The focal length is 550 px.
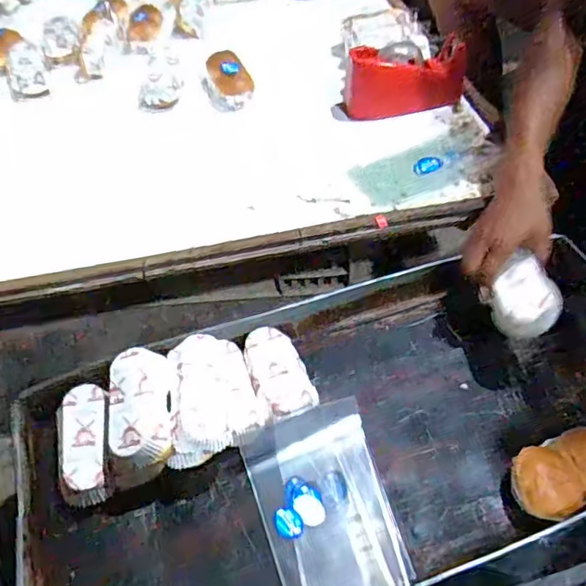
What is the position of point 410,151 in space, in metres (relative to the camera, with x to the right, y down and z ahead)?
(0.199, -0.238, 0.923)

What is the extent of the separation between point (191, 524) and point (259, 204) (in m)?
0.456

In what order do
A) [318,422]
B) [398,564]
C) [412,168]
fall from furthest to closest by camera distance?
[412,168], [318,422], [398,564]

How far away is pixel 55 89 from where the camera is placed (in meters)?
1.067

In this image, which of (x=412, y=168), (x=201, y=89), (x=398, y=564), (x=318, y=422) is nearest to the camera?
(x=398, y=564)

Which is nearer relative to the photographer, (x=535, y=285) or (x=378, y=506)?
(x=378, y=506)

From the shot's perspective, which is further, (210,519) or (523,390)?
(523,390)

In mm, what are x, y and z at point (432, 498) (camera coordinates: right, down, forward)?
(164, 242, 642)

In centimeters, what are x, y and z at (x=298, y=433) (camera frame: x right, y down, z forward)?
(0.7, 17.8, 69.4)

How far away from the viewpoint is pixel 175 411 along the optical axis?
2.101 feet

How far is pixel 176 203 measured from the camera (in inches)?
33.57

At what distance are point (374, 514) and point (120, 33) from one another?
1055mm

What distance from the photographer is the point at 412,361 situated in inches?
30.58

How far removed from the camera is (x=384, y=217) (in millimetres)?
775

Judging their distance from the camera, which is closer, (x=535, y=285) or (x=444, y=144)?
(x=535, y=285)

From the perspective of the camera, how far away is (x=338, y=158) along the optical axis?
0.923 m

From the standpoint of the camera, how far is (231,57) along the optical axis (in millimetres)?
1062

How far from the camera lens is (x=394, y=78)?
0.969m

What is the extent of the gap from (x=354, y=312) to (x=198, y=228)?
0.860 feet

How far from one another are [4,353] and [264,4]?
3.286 ft

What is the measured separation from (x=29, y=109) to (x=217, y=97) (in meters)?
0.357

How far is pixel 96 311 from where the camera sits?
103.9cm

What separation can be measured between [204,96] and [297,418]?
0.627m
